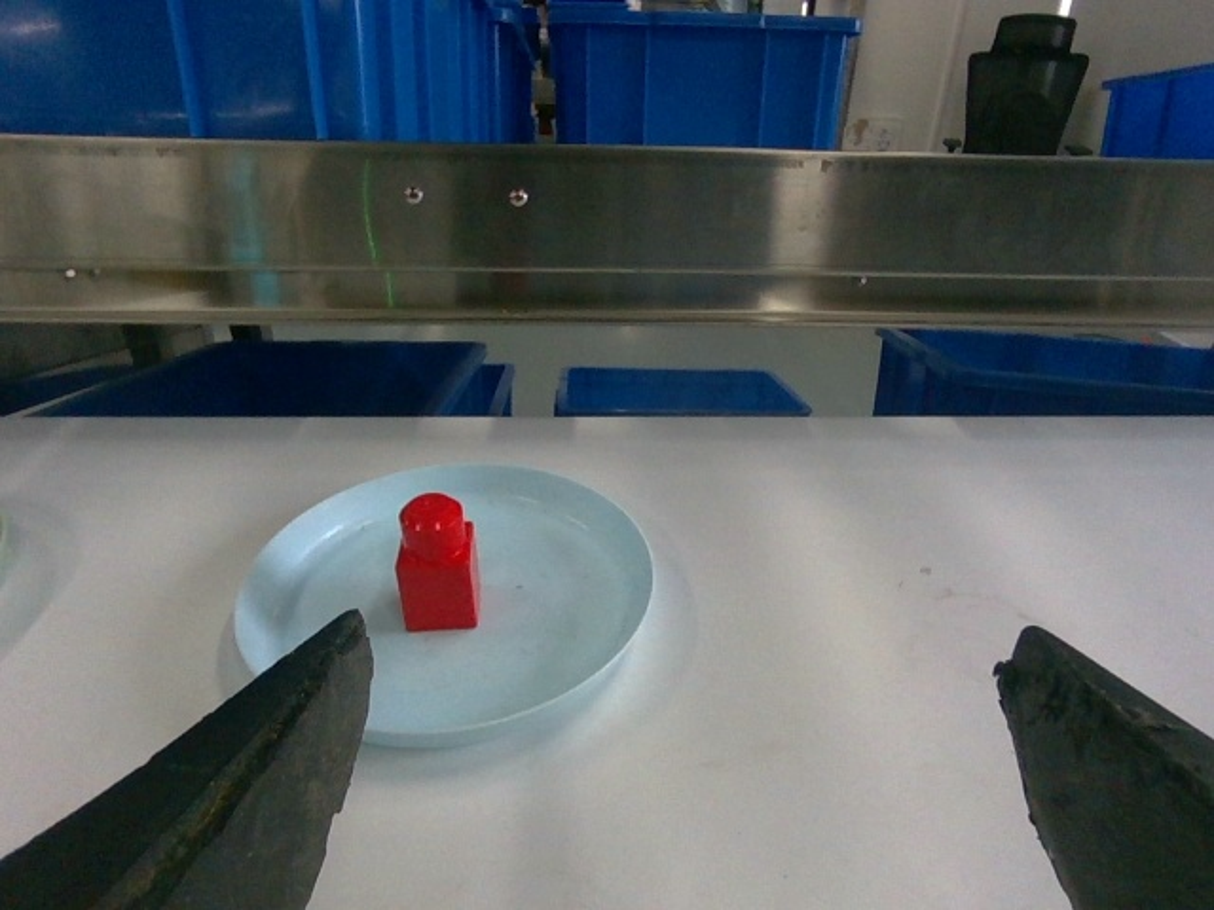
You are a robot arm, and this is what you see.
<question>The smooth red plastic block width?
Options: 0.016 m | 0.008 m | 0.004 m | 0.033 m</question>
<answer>0.033 m</answer>
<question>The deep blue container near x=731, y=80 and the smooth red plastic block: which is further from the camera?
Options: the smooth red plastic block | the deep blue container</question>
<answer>the deep blue container</answer>
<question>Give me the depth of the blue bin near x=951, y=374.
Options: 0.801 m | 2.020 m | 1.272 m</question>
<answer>0.801 m</answer>
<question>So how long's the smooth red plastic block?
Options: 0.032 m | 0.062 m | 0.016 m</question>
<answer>0.062 m</answer>
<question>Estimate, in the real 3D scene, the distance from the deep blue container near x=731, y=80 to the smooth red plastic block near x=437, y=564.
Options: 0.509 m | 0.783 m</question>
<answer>0.783 m</answer>
